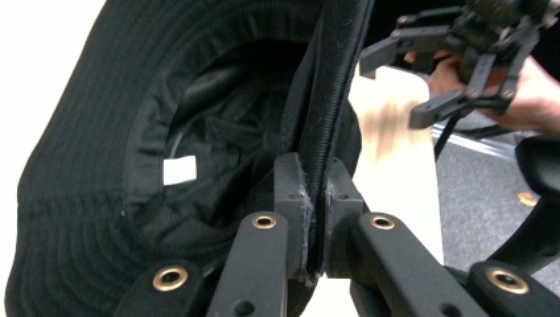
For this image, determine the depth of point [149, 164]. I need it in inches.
9.5 in.
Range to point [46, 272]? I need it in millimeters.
167 mm.
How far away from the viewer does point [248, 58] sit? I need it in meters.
0.242 m.
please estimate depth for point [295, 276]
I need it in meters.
0.082 m.
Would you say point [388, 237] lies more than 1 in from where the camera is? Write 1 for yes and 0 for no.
1
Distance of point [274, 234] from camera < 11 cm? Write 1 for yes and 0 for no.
1
